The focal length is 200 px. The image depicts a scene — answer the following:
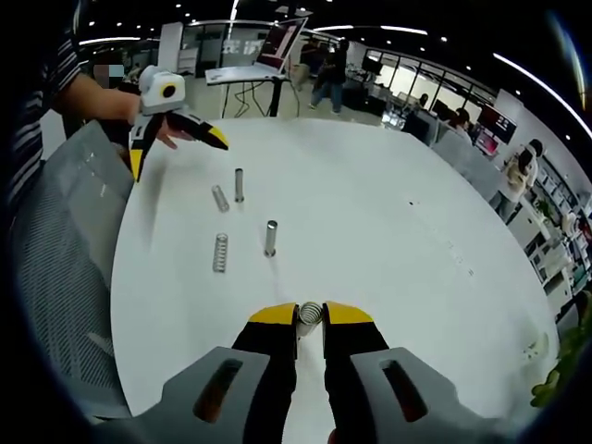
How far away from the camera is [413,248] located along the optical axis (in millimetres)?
315

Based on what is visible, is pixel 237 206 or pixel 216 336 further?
pixel 237 206

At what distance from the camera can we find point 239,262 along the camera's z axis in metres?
0.236

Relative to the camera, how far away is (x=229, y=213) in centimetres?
28.9

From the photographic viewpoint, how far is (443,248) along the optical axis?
333 mm

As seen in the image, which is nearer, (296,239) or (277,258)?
(277,258)

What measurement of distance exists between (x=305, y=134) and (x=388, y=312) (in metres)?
0.522

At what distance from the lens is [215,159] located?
1.260ft

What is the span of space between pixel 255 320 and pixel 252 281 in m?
0.147

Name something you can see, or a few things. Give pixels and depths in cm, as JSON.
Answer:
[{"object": "held spring", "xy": [310, 314], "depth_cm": 11.3}]

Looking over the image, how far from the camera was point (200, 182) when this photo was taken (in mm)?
325

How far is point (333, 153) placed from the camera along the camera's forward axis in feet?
1.663

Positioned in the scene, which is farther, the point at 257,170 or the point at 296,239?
the point at 257,170

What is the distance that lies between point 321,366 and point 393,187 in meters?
0.424

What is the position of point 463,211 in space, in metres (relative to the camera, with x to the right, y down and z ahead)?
(0.520, -0.023, 0.479)

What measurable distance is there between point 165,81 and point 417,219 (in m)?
0.544

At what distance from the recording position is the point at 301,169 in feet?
1.352

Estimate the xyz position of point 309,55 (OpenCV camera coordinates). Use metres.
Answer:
(0.147, -4.265, 3.795)
